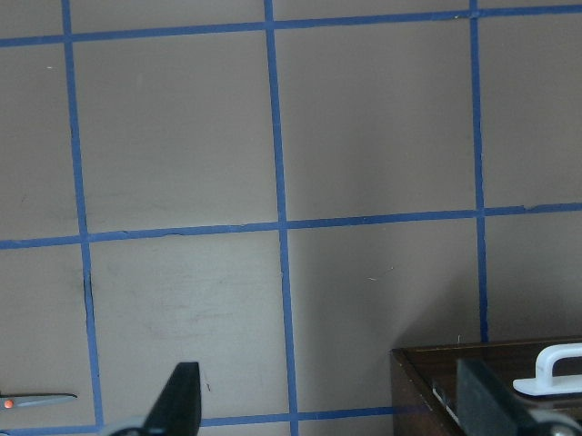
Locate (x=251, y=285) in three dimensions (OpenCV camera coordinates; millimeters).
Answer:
(-53, 84, 518)

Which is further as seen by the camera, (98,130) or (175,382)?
(98,130)

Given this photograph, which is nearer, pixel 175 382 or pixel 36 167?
pixel 175 382

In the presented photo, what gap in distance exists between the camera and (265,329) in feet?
1.708

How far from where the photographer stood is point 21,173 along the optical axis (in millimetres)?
510

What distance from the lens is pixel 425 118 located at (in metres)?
0.510

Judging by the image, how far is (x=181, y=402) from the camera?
121 mm

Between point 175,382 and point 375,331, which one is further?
point 375,331

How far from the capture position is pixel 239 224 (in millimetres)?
515

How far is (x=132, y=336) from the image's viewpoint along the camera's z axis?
1.705 ft

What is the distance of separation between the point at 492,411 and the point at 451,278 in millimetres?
421

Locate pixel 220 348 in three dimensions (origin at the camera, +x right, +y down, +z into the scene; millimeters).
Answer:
(-92, 163, 521)

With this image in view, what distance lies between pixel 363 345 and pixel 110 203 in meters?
0.357

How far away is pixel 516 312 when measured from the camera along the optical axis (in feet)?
1.706

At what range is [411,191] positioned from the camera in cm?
51.4

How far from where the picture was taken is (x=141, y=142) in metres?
0.510

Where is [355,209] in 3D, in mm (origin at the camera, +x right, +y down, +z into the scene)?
(74, -10, 515)

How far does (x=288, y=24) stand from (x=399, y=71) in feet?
0.476

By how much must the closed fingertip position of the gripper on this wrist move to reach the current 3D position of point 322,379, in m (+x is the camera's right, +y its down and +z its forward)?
(0.022, 0.143, 0.363)

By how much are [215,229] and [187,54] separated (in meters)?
0.214

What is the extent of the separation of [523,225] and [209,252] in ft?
1.268

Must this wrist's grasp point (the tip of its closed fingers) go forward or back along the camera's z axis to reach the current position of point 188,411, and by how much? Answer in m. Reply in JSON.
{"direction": "back", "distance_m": 0.031}

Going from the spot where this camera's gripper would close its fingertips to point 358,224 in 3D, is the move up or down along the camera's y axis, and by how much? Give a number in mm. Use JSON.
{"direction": "up", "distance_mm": 49}

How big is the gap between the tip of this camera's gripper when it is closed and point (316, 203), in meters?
0.362

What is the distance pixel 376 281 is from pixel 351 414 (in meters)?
0.171
